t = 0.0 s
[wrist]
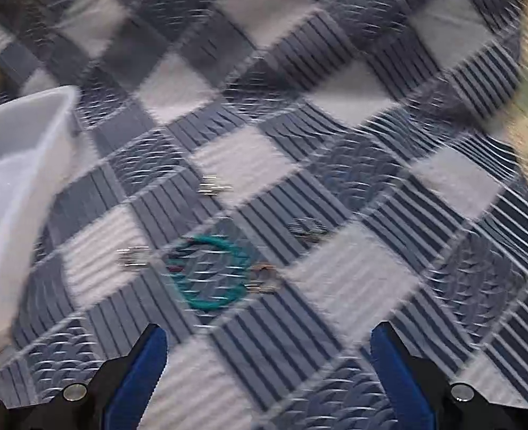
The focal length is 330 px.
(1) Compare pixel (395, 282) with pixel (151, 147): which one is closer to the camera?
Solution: pixel (395, 282)
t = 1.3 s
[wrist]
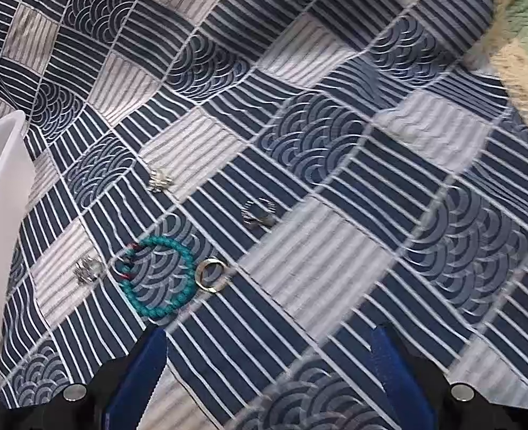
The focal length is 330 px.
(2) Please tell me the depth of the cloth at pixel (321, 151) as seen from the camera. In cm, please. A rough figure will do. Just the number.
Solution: 25
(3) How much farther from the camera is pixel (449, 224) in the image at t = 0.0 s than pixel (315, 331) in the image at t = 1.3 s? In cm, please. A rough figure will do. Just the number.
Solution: 6
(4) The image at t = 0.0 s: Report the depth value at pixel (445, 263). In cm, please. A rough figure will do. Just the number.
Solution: 23
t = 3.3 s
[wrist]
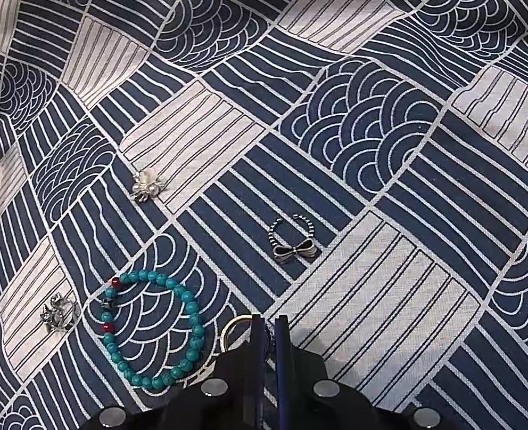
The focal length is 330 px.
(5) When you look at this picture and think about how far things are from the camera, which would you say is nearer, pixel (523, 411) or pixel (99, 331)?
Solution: pixel (523, 411)
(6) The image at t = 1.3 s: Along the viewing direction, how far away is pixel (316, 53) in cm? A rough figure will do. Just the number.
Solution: 30
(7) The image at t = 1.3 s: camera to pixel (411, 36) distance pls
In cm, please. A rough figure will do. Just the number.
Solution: 26
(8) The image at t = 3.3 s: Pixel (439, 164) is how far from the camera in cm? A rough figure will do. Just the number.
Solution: 15
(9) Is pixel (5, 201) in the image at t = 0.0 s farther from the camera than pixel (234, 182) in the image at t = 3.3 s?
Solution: Yes
